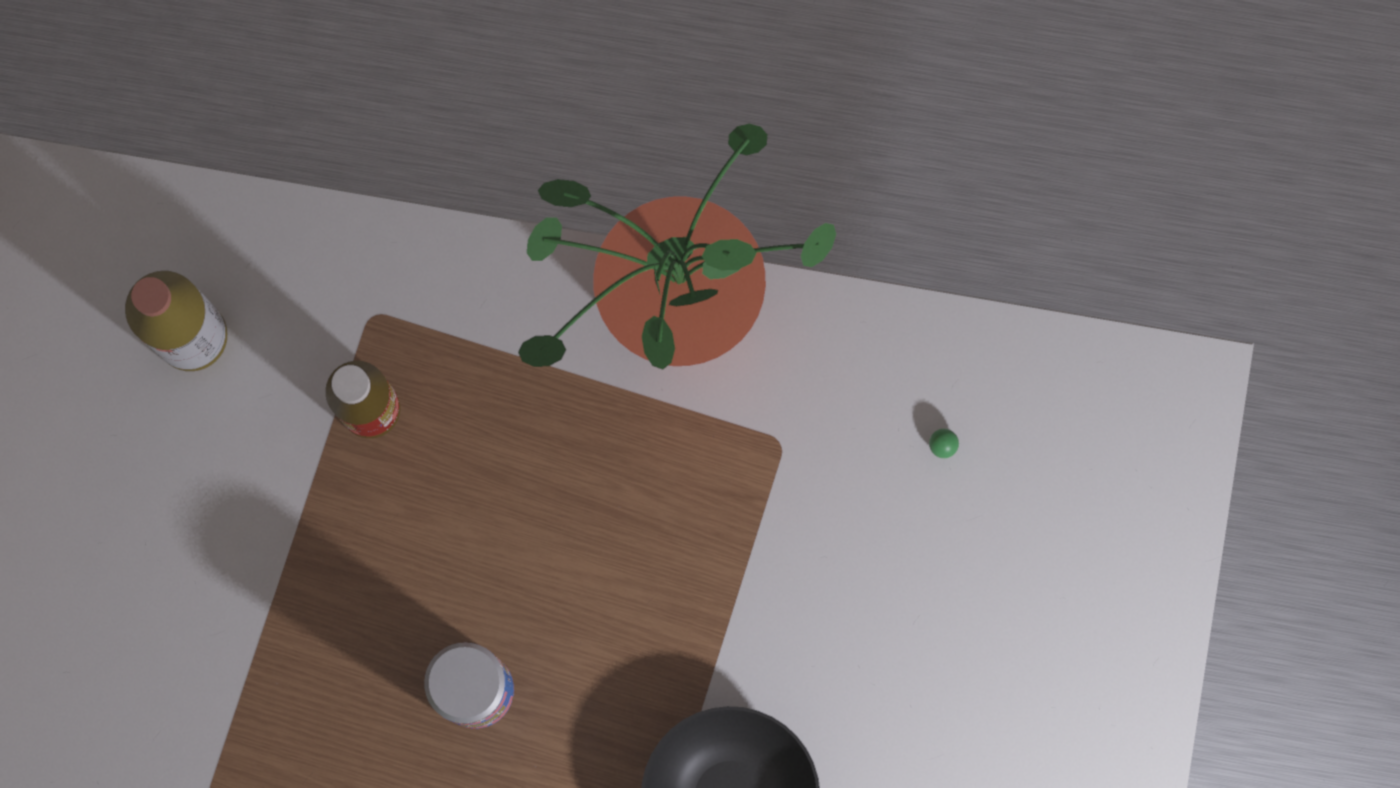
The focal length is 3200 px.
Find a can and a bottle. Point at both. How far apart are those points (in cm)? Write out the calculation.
Can: pixel (469, 685), depth ≈ 262.9 cm
Bottle: pixel (362, 399), depth ≈ 264.4 cm
Gap across the image ≈ 25.1 cm
Depth gap = 264.4 - 262.9 = 1.5 cm
Straight-line distance = √(gap across the image² + depth gap²) = √(25.1² + 1.5²) = 25.1 cm
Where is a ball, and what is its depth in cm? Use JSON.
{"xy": [944, 443], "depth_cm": 275.1}
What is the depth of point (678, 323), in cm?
266.3
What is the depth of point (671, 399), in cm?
278.5
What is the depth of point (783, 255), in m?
3.566
